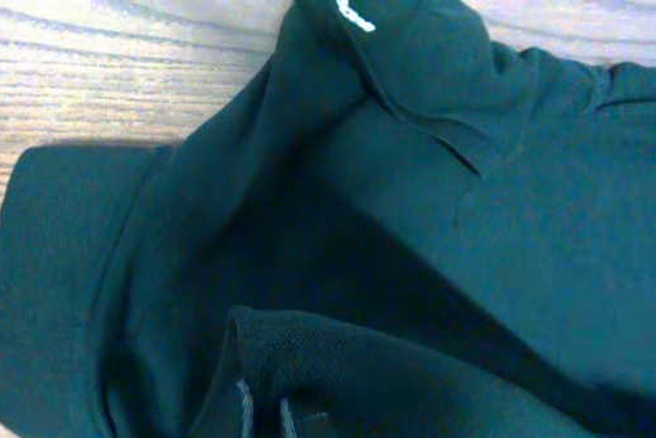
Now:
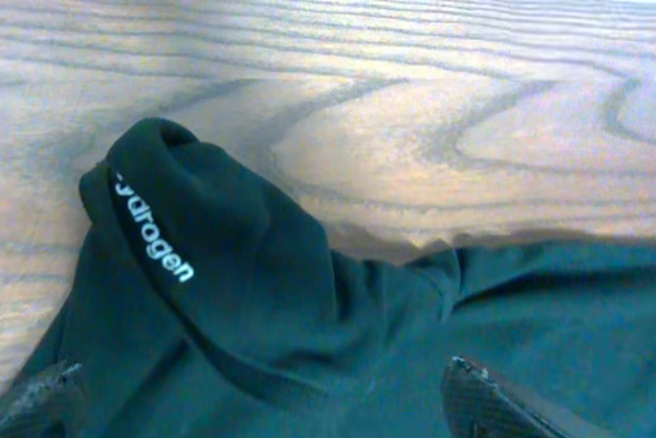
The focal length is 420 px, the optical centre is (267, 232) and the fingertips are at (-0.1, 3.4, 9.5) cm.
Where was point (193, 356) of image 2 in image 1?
[371, 107]
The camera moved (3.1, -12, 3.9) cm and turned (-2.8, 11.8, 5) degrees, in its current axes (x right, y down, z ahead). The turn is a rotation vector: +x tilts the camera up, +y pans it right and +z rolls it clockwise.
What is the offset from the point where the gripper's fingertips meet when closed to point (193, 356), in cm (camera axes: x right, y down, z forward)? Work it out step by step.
Same point in image 1: (371, 107)
Lens distortion: small
Corrected for the turn = (371, 107) rotated by (2.8, -11.8, -5) degrees = (272, 83)
Shift in y = 83 - 356 = -273 px
Pixels from centre = 83 - 232 = -149 px
Depth = (focal length * move down - pixels from centre * move ahead) / shift = (420 * (-12) - (-149) * 3.9) / (-273) = (-5040 - (-581.1)) / (-273) = -4458.9 / (-273) = 16.3 cm
Right of the camera = (x - centre x) * depth / focal length = (193 - 267) * 16.3 / 420 = -2.9 cm
Down from the camera = (y - centre y) * depth / focal length = (356 - 232) * 16.3 / 420 = 4.8 cm
From the fingertips = (right, down, depth) - fingertips = (-2.9, 4.8, 16.3) - (-0.1, 3.4, 9.5) = (-2.8, 1.4, 6.8) cm
Would closing now pinch that exact spot? no
